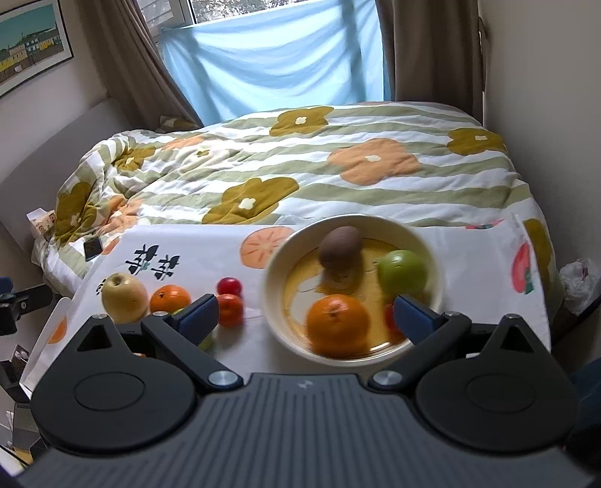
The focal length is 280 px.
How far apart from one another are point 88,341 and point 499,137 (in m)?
1.178

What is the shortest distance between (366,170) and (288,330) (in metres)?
0.647

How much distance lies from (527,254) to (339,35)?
4.809ft

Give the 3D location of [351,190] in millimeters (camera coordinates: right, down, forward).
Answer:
(128, -117, 766)

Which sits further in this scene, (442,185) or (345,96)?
(345,96)

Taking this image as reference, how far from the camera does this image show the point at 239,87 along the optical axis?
1513 mm

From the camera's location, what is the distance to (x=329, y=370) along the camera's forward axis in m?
0.255

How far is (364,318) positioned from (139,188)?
1.173 metres

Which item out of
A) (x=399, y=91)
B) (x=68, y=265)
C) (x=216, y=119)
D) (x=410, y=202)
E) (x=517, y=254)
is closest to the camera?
(x=517, y=254)

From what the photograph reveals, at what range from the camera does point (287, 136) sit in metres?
1.107

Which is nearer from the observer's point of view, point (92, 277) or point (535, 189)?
point (92, 277)

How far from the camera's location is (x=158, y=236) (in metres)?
0.474

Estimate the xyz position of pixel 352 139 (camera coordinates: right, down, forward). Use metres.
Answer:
(0.176, -0.337, 0.977)

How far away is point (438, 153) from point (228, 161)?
0.787m

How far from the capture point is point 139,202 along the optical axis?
39.55 inches

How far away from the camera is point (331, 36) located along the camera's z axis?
124.5cm

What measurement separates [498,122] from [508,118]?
0.104m

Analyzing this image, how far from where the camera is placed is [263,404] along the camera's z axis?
0.049m

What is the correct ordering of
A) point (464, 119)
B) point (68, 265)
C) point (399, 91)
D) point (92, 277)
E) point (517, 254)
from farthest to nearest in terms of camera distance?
point (399, 91), point (464, 119), point (68, 265), point (92, 277), point (517, 254)

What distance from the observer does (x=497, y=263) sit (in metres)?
0.295

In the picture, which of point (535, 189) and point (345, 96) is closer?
point (535, 189)

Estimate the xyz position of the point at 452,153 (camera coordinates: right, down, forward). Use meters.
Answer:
(0.488, -0.258, 0.806)

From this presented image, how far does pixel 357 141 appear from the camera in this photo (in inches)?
37.80
